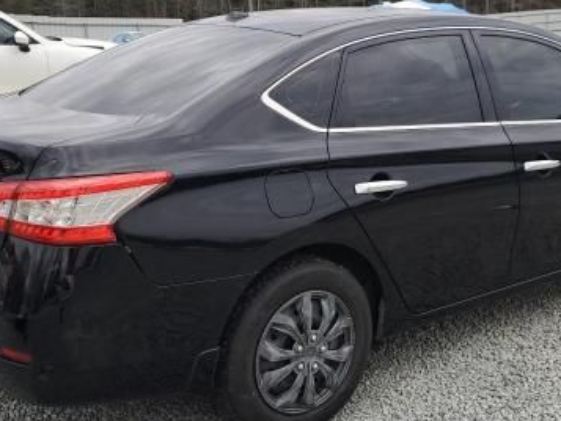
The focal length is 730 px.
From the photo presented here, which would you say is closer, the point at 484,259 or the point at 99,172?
the point at 99,172

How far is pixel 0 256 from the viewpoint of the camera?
249cm

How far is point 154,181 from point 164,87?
700mm

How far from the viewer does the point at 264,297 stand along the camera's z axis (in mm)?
2692

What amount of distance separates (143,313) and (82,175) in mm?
499

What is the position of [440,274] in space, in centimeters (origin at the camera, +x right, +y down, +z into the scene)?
(72, 29, 324)

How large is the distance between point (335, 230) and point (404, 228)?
0.39 meters

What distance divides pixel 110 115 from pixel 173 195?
57 cm

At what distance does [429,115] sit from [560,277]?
127 centimetres

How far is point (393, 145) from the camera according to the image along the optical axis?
303 centimetres

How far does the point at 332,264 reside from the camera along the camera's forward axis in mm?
2876

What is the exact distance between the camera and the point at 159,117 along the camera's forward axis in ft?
9.03

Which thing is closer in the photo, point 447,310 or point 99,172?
point 99,172

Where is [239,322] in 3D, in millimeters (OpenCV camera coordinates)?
(-146, 408, 2678)

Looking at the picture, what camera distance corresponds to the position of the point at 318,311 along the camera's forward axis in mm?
2875

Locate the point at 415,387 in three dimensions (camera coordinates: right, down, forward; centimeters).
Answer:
(62, 81, 330)

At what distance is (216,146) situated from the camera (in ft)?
8.64

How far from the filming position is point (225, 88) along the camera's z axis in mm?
2819

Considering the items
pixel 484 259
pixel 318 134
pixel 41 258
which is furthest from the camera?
pixel 484 259

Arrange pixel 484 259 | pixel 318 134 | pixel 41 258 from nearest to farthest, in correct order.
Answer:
1. pixel 41 258
2. pixel 318 134
3. pixel 484 259

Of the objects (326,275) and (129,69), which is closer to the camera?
(326,275)

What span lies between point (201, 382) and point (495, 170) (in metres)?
1.64

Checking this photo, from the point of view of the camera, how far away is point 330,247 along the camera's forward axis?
9.46 ft
